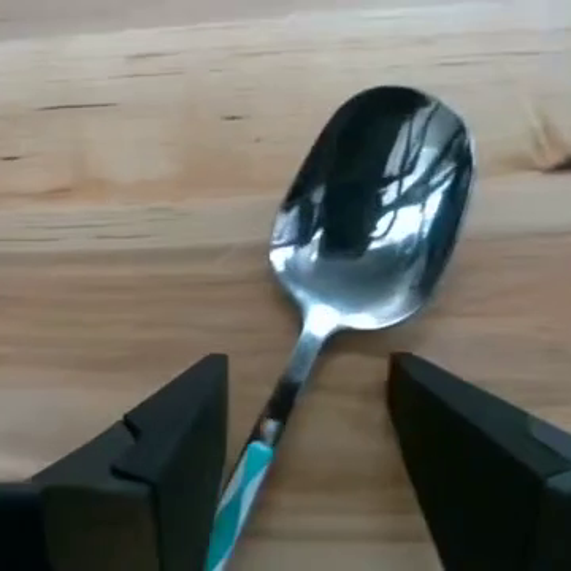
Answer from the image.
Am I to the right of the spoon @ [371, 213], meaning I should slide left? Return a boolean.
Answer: false
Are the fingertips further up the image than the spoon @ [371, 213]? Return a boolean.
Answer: false
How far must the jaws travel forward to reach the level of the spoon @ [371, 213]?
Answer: 0.3 in
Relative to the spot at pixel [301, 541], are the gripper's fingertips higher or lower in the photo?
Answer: higher
